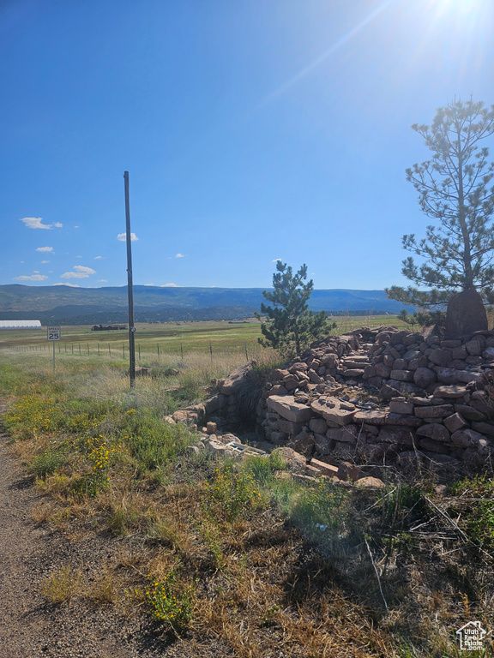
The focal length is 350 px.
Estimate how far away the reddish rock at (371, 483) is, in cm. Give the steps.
Edges: (355, 482), (385, 484)
True size: about 39.1 cm
Size in pixels = sqrt((385 - 355)^2 + (484 - 482)^2) = 30 px
Depth = focal length * true size / size in pixels = 350 * 39.1 / 30 = 456.2 cm
